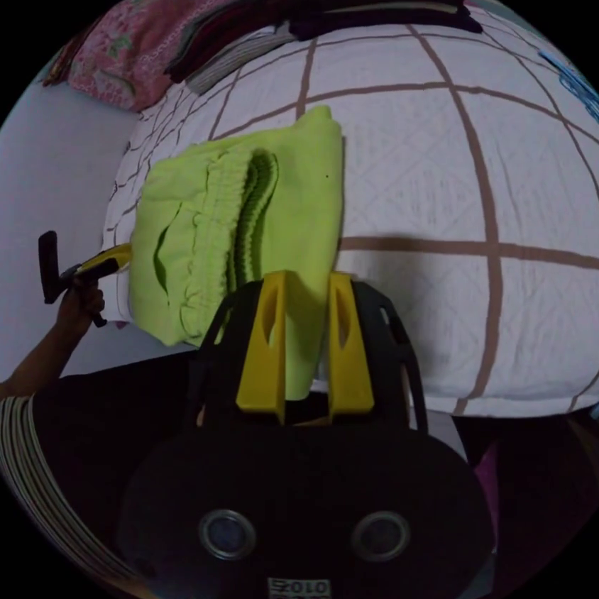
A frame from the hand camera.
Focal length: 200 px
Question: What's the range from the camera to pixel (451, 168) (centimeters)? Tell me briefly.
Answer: From the lens, pixel (451, 168) is about 9.6 cm away.

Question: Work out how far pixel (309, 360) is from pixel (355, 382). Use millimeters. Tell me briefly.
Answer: Straight-line distance, pixel (309, 360) to pixel (355, 382): 83 mm.

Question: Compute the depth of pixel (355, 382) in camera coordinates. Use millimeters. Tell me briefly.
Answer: The range from the camera to pixel (355, 382) is 65 mm.

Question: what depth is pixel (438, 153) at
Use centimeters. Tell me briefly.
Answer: In this image, the depth of pixel (438, 153) is roughly 9.9 cm.

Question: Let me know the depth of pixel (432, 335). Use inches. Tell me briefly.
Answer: The distance between the lens and pixel (432, 335) is 4.3 in.

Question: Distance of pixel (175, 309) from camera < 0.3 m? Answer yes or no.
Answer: yes

